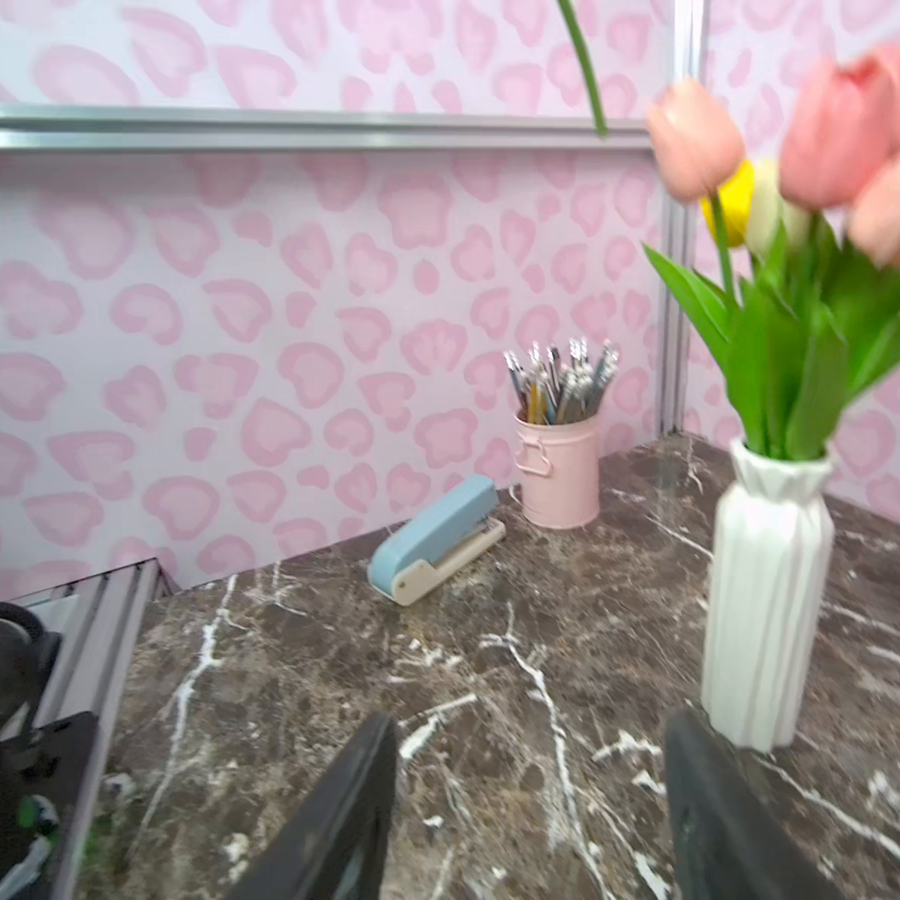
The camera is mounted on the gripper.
With view-space z negative in front of the camera, would the white ribbed vase or the blue stapler have a z of smaller magnitude? Answer the white ribbed vase or the blue stapler.
The white ribbed vase
Does the white ribbed vase fail to be nearer the lens than the blue stapler?
No
If the two objects switched spots, which would shift left in the camera's view, the white ribbed vase or the blue stapler?
The white ribbed vase
If the image were mirrored left-to-right, which side would the blue stapler be on relative to the white ribbed vase, right or left?
Right
